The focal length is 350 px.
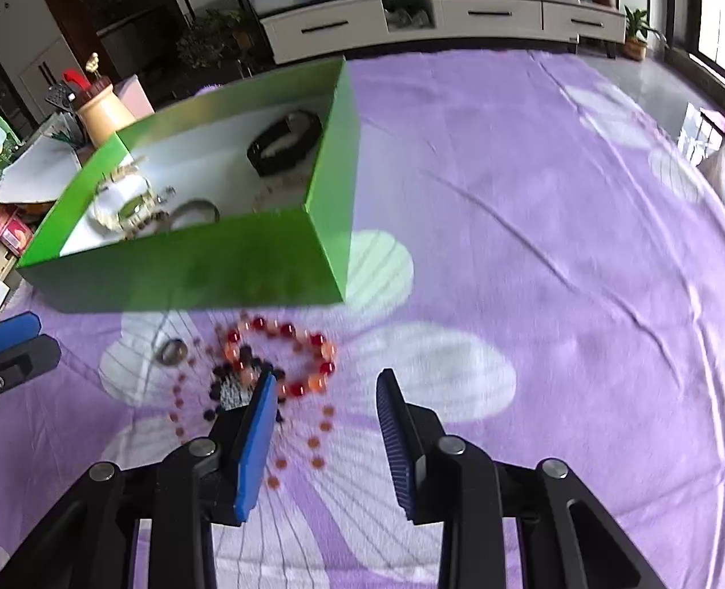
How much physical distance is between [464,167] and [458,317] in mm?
132

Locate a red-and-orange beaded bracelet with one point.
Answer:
[285, 360]

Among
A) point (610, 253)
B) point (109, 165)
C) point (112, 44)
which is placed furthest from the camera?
point (112, 44)

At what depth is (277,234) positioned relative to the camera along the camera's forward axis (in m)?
0.15

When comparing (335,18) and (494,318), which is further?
(335,18)

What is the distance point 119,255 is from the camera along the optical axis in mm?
166

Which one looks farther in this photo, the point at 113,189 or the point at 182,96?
the point at 182,96

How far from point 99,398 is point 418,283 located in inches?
9.13

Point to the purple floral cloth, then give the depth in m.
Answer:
[533,194], 0.225 m

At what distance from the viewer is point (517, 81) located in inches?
13.10

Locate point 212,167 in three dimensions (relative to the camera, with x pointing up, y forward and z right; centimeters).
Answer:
(13.1, 32.0, -15.2)

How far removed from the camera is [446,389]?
0.536 feet

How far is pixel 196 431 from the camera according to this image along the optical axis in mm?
169

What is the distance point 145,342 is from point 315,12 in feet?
5.79

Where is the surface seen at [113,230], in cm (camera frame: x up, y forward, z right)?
(6.4, 27.8, -24.2)

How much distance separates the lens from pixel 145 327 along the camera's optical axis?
21.8 cm

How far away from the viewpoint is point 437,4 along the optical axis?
1243mm

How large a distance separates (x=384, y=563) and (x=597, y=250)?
213 mm

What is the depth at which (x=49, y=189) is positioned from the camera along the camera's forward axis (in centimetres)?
31.8
